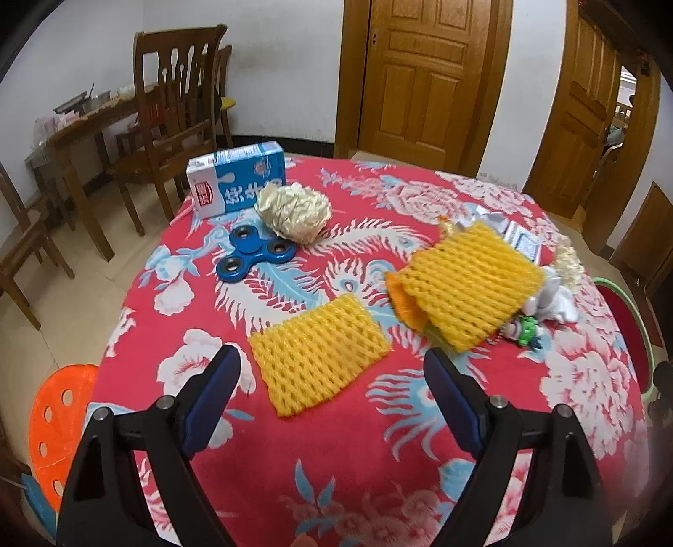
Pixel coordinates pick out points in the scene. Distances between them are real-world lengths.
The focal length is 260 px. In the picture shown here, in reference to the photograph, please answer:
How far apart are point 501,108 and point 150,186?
7.933ft

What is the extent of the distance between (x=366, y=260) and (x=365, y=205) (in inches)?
3.65

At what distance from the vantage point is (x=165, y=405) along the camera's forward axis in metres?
0.064

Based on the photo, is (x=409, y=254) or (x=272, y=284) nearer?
(x=272, y=284)

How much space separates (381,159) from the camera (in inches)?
69.75

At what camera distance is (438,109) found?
4.564 ft

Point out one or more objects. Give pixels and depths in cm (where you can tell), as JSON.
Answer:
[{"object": "orange stool", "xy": [59, 425]}, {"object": "blue fidget spinner", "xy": [257, 257], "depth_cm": 21.7}, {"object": "crumpled cream wrapper", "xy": [295, 213], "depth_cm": 20.6}, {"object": "red floral tablecloth", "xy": [337, 455], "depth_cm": 12.3}, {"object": "blue milk carton", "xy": [238, 179], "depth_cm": 25.2}, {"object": "flat yellow foam fruit net", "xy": [319, 354]}]

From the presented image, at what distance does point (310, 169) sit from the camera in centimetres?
35.4

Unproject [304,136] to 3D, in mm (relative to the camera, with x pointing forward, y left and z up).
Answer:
(1675, 212, 1025)

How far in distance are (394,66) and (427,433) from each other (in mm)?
1962

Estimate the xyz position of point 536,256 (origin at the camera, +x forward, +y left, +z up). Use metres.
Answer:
(0.224, -0.229, 0.025)

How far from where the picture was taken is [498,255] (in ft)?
0.506

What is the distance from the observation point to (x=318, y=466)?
0.118m

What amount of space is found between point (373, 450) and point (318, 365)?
2.45 inches

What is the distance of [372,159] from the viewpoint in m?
1.767

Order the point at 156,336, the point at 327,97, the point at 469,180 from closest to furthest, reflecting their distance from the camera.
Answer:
the point at 156,336, the point at 469,180, the point at 327,97

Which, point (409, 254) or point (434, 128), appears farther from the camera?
point (434, 128)

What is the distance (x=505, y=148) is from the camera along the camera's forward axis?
1204mm
